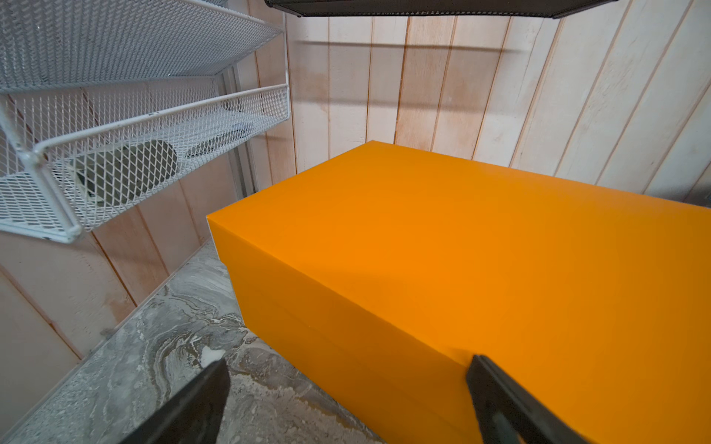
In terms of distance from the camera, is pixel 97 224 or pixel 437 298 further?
pixel 97 224

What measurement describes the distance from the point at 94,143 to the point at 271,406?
19.9 centimetres

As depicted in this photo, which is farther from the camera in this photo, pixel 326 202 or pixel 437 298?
pixel 326 202

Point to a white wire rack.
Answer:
[116, 154]

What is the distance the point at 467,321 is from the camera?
0.109 metres

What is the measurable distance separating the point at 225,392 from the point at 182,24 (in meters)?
0.263

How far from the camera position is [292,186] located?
0.698 feet

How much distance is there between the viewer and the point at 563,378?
0.092 metres

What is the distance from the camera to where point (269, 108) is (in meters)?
0.360

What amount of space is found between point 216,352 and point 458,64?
44.6 centimetres

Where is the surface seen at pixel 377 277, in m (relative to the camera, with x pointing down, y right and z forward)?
(0.025, 0.014, 0.130)

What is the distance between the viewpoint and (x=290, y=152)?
1.464 ft

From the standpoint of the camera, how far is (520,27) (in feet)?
1.090

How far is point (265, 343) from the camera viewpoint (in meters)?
0.231

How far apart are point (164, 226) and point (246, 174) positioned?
0.569ft

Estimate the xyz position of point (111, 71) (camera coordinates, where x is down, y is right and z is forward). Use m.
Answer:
(-0.129, -0.212, 0.221)

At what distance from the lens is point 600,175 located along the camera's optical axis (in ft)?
1.361

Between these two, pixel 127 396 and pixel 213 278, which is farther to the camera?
pixel 213 278
